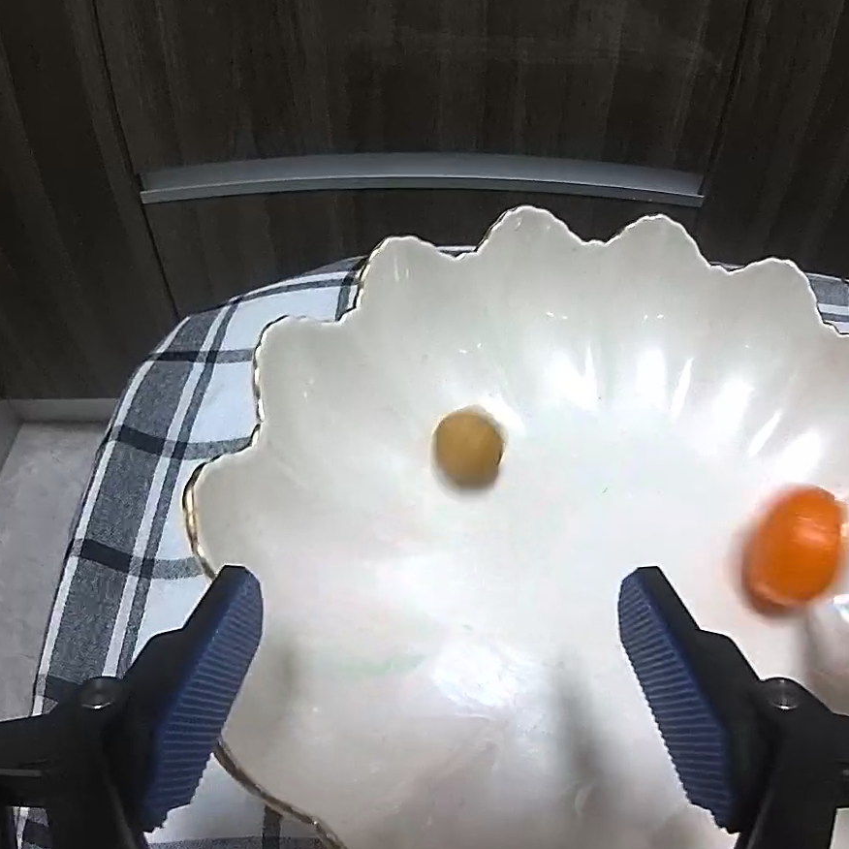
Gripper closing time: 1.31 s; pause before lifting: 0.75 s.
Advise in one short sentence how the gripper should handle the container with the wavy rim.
Grip it gently and keep it level, since it looks breakable and its contents could roll.
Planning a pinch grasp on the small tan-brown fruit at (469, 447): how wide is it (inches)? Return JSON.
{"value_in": 1.1}
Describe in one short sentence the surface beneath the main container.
It rests on a plaid cloth in white, grey and black.
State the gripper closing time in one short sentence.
The gripper closing time is 1.31 s.
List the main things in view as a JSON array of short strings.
["white scalloped bowl", "round tan-brown object", "orange fruit-like object", "plaid cloth", "dark wood-grain panels", "grey handle", "gripper fingers"]
